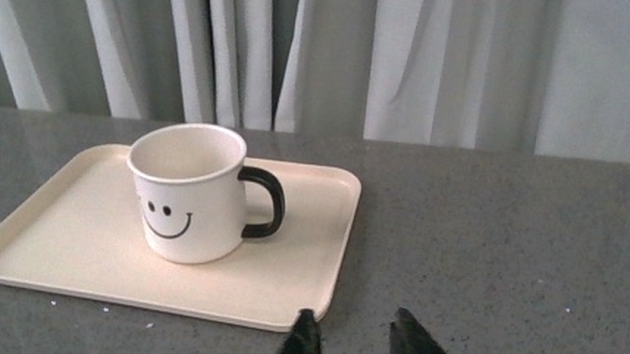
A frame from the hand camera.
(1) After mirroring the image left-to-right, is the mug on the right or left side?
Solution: right
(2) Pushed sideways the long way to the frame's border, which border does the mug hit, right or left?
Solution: right
